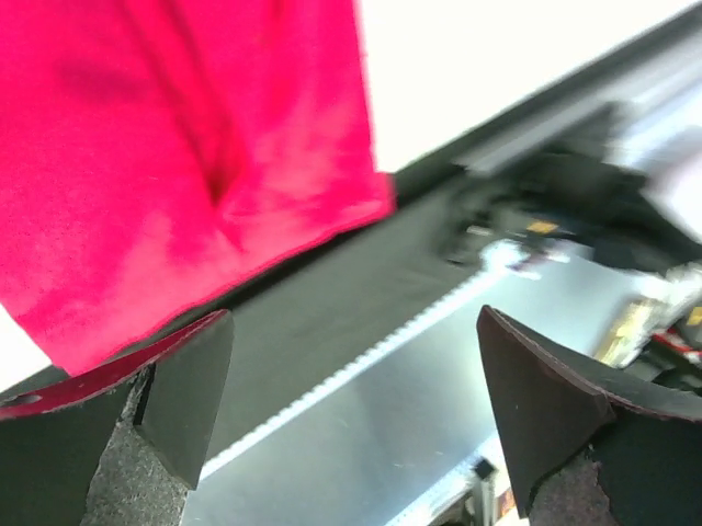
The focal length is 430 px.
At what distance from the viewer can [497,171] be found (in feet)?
1.14

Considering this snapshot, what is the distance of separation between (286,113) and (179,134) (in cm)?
5.8

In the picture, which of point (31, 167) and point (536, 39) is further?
point (536, 39)

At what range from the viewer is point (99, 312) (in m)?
0.23

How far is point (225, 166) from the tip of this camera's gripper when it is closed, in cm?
12.7

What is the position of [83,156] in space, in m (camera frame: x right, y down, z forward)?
(-0.125, -0.050, 0.195)

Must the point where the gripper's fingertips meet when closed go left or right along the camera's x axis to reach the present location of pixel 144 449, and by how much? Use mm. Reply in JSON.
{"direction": "left", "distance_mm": 42}

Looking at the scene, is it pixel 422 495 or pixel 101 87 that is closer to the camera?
pixel 101 87

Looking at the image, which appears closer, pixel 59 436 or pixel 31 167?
pixel 59 436

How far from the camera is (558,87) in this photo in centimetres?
37.1

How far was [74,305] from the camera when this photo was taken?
220mm

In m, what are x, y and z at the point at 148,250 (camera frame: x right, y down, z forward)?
(-0.111, -0.008, 0.228)

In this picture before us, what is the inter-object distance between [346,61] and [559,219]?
20.7cm

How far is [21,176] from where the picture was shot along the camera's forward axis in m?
0.18

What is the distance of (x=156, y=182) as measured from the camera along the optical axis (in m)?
0.22

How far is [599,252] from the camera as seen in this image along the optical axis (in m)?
0.31

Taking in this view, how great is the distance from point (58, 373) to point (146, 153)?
0.14 meters

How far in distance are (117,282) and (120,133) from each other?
7.8cm

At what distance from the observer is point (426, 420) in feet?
1.68

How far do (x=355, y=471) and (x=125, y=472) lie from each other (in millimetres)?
443

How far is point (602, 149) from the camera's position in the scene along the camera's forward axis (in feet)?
1.37

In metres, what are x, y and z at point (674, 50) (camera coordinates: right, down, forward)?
(0.321, -0.217, 0.430)

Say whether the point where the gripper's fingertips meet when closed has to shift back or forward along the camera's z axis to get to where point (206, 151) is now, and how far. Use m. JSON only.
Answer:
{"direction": "forward", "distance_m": 0.073}

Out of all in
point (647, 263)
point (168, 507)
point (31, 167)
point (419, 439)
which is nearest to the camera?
point (168, 507)

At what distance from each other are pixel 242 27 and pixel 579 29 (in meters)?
0.29

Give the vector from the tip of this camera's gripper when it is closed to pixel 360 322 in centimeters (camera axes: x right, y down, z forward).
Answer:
(0.4, 3.0, 21.2)

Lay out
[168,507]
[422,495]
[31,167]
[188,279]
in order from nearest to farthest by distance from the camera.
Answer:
[168,507]
[31,167]
[188,279]
[422,495]
